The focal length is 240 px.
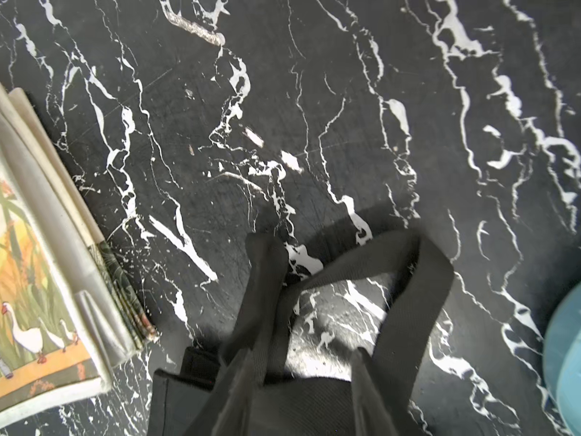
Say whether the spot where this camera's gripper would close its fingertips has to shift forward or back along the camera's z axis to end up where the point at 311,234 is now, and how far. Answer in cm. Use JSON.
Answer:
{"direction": "forward", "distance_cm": 10.6}

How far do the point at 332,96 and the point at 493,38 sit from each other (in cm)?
11.3

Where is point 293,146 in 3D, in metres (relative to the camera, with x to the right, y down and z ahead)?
(0.003, -0.053, 0.196)

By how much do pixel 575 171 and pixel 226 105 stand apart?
261 mm

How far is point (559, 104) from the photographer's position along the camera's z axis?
15.7cm

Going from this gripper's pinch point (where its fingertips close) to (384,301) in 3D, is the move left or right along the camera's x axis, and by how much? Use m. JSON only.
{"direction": "right", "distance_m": 0.071}

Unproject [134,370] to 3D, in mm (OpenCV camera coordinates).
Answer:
(-155, 142, 249)

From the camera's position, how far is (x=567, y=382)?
0.549ft

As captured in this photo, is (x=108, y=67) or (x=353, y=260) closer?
(x=353, y=260)

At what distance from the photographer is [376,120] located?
0.597 feet

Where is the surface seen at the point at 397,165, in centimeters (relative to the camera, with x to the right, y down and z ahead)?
(8.2, -3.7, 18.2)

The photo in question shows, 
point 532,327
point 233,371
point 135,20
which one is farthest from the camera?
point 135,20

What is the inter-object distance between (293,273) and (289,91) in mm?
137

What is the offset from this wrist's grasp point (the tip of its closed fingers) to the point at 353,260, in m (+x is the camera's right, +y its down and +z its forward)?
(0.044, -0.021, 0.096)

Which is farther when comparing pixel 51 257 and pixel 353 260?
pixel 51 257

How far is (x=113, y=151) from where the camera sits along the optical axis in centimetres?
22.9

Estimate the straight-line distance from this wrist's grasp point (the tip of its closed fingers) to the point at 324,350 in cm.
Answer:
12.9

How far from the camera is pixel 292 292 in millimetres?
205

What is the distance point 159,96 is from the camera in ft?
0.704

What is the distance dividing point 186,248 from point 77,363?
5.26 inches

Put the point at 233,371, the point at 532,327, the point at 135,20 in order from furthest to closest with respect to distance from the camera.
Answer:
the point at 135,20 → the point at 532,327 → the point at 233,371

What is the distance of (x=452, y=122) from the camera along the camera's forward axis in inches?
6.75

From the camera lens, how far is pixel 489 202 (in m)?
0.172

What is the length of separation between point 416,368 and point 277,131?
20.7 cm

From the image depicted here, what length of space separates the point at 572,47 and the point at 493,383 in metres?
0.232

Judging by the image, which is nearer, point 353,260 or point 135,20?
point 353,260

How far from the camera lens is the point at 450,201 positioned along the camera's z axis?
0.177 metres
